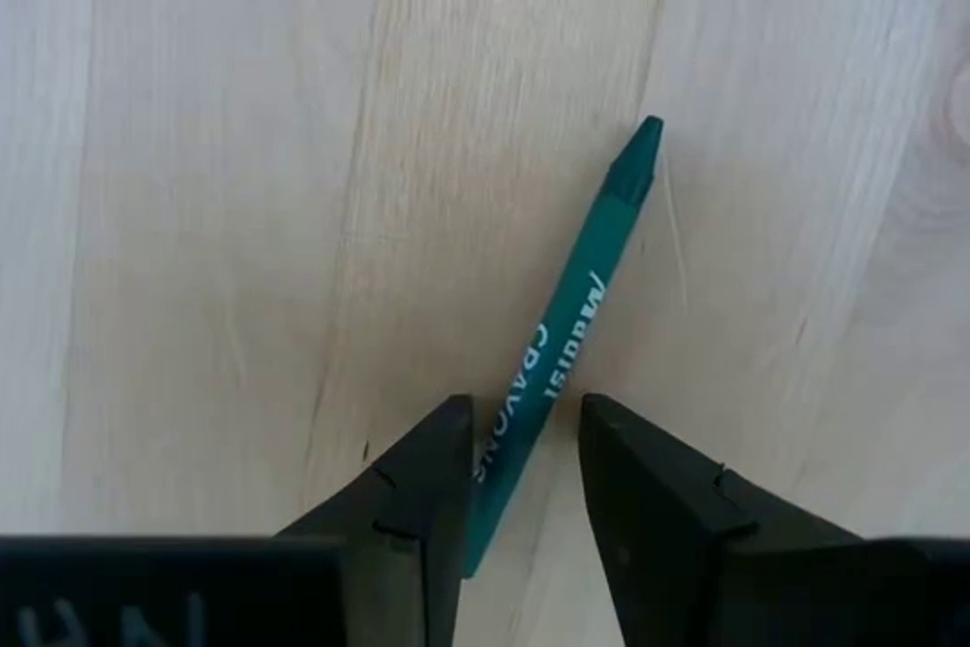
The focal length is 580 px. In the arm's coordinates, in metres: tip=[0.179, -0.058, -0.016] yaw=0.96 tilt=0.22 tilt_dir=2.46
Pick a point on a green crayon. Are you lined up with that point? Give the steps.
Green crayon: at (559, 333)
Going straight down, the gripper lands at: (524, 430)
Error right in the image ~ 0.006 m
Error up in the image ~ 0.019 m
Image right, in the arm's axes = (cos(yaw), sin(yaw)) = (cos(0.96), sin(0.96)) = (0.574, 0.819)
Image up, in the arm's axes = (-sin(yaw), cos(yaw)) = (-0.819, 0.574)
Move = error right * image right + error up * image up = 0.006 * (0.574, 0.819) + 0.019 * (-0.819, 0.574) = (-0.012, 0.016) m
Goal = tip + move = (0.179, -0.058) + (-0.012, 0.016) = (0.167, -0.042) m
Distance to move = sqrt((-0.012)**2 + 0.016**2) = 0.02000 m
Lined up (within 0.02 m)? 0.02000 >= 0.02, so no
